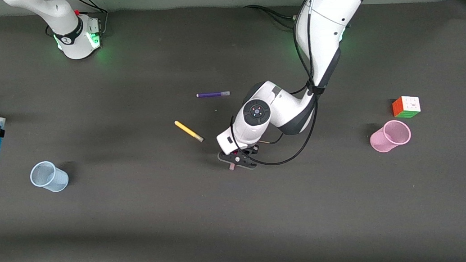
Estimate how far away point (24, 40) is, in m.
1.32
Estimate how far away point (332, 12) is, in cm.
61.9
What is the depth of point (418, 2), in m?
1.29
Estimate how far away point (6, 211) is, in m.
1.05
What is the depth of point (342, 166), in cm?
105.2
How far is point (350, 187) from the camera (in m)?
1.02
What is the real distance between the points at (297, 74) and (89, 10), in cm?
98.0
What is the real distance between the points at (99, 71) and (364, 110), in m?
1.07
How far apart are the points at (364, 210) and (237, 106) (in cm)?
57.4
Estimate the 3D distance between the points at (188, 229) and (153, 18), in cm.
92.5
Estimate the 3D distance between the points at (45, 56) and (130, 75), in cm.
39.7
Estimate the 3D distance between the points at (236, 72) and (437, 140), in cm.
77.8
